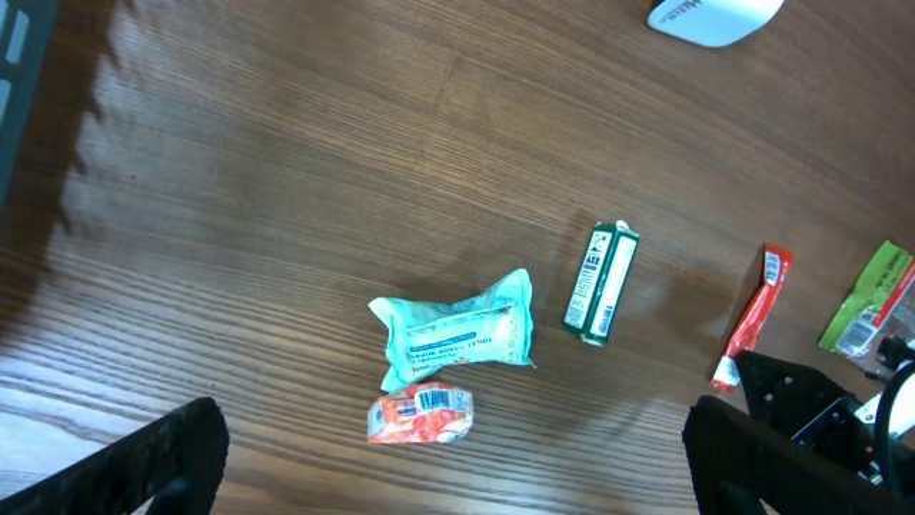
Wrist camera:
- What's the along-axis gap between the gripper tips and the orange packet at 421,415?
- Measured along the approach axis, the fingertips are short of the orange packet at 421,415 by 0.176 m.
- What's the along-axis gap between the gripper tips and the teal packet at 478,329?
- Measured along the approach axis, the fingertips are short of the teal packet at 478,329 by 0.209 m.
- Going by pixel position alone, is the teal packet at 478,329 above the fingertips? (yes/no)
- Yes.
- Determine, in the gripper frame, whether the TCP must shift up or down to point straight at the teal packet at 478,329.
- In gripper coordinates, the vertical direction toward the teal packet at 478,329 is down.
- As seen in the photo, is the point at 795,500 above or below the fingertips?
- In the photo, the point at 795,500 is below the fingertips.
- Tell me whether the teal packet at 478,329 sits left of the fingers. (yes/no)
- no
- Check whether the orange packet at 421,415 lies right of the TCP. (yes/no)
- no
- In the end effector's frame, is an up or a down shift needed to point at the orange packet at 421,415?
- In the gripper's own frame, the vertical direction toward the orange packet at 421,415 is down.
